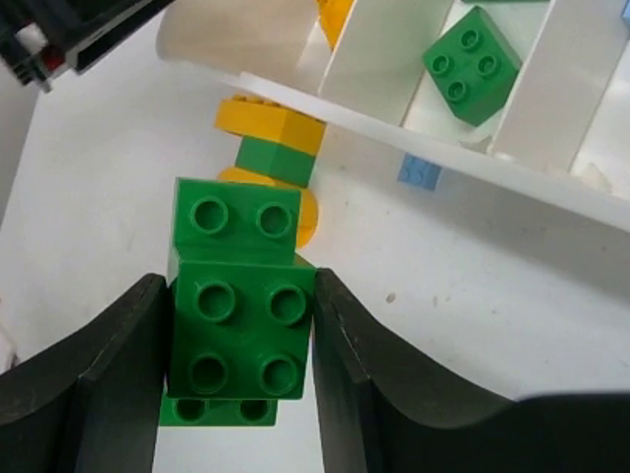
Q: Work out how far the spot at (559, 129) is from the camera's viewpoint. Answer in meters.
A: 0.231 meters
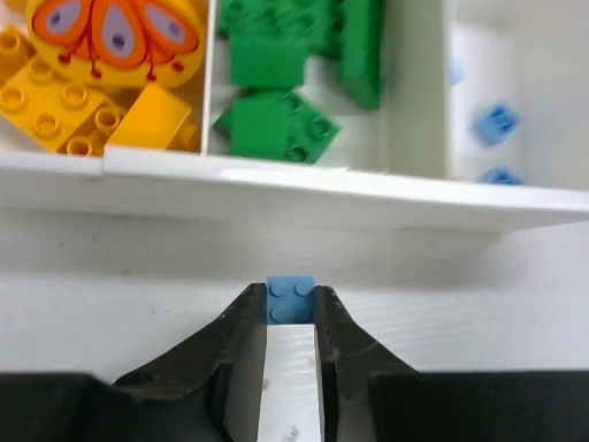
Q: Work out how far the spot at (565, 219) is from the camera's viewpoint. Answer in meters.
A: 0.167 meters
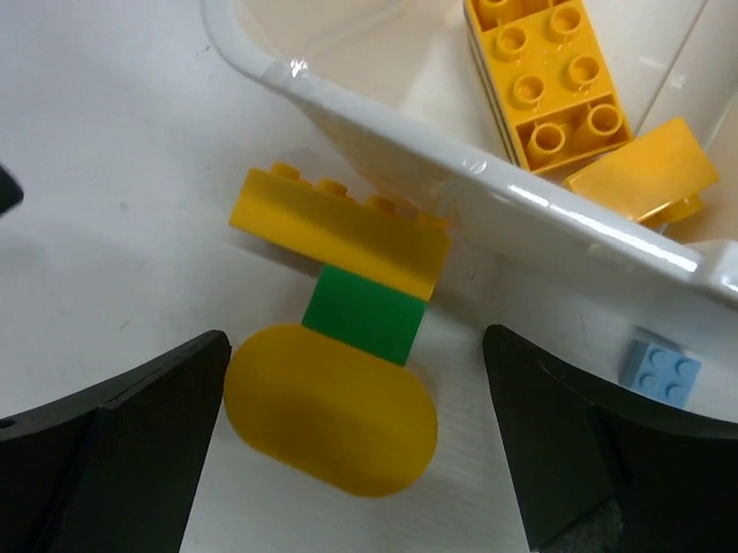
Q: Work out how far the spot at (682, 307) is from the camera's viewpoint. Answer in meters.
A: 0.081 meters
